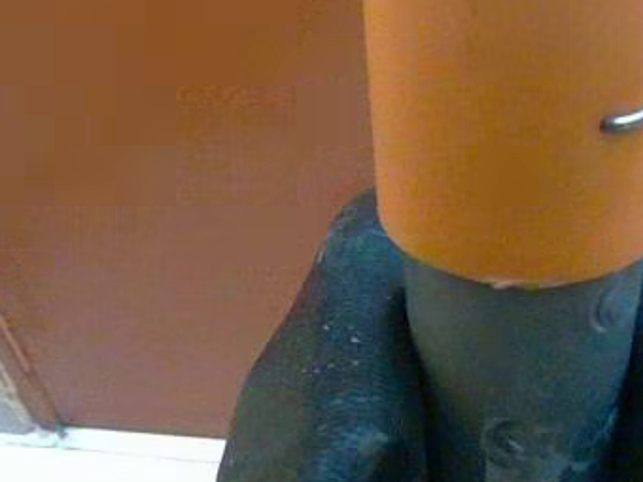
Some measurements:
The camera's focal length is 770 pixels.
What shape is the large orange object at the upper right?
It looks like a cylinder with a curved lower edge.
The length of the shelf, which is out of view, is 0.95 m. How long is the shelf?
The shelf is 0.95 m long.
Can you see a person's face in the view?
No, there isn't one.
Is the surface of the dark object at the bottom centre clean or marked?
Marked with pale specks
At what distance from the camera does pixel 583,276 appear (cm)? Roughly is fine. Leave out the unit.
6
